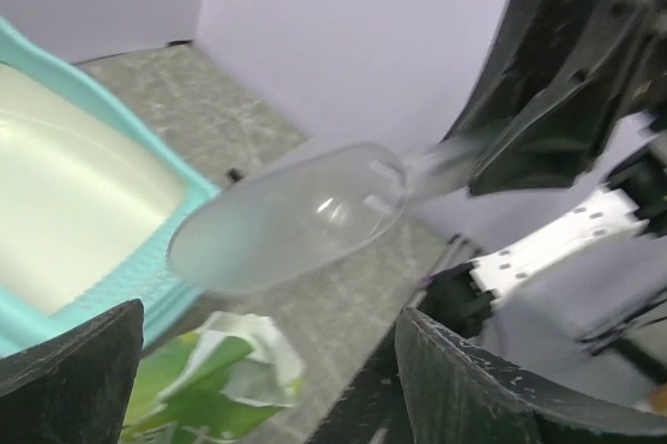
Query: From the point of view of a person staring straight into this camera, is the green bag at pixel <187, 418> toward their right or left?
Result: Right
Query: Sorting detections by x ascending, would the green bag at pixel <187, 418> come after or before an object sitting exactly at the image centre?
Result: Before
